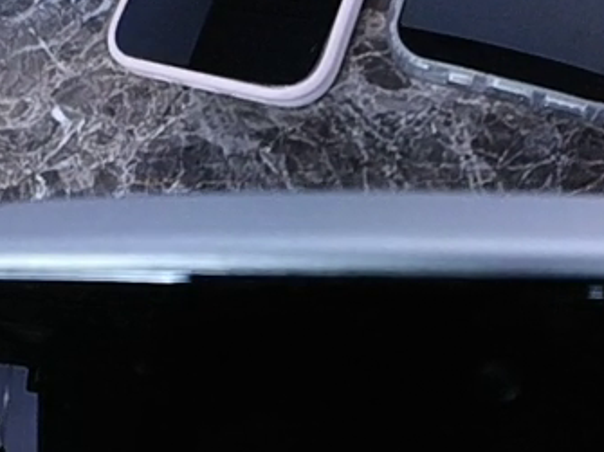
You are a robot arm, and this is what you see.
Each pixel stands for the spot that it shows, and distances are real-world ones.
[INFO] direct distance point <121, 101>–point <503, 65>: 0.12 m
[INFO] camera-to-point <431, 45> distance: 0.16 m
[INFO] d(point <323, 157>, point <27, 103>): 0.11 m
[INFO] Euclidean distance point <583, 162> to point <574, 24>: 0.04 m
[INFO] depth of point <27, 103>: 0.20 m
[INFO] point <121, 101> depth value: 0.19 m
